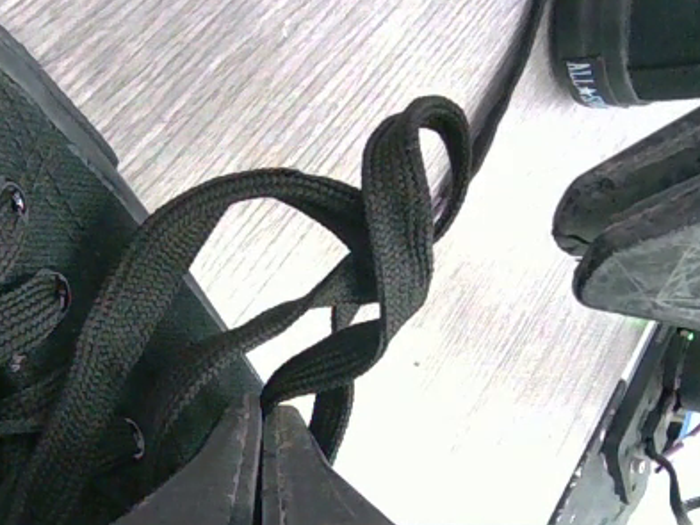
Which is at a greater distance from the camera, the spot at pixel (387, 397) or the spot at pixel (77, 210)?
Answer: The spot at pixel (387, 397).
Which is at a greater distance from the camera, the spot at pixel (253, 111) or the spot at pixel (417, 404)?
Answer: The spot at pixel (417, 404).
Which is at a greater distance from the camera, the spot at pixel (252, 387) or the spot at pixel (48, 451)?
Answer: The spot at pixel (252, 387).
